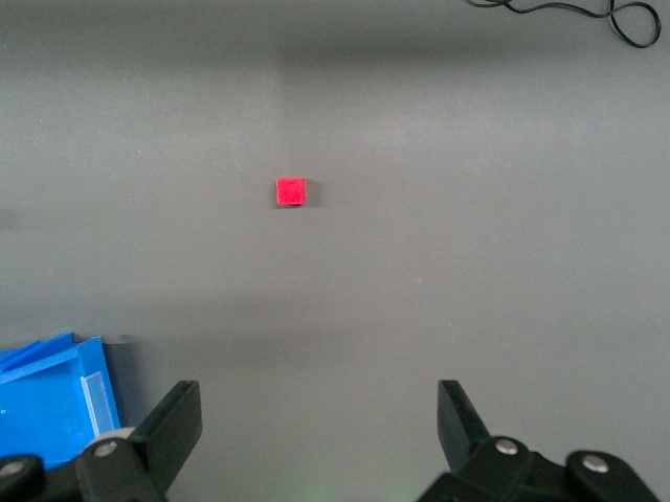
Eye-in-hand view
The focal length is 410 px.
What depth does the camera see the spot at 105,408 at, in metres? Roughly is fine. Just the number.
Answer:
0.63
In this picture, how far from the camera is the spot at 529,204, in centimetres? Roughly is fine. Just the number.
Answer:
59
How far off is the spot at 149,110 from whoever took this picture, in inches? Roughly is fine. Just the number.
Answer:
23
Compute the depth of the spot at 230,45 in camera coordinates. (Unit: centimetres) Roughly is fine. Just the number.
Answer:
57
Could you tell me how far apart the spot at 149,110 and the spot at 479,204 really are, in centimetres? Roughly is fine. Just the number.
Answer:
50
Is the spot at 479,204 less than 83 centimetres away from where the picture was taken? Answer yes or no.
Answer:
yes
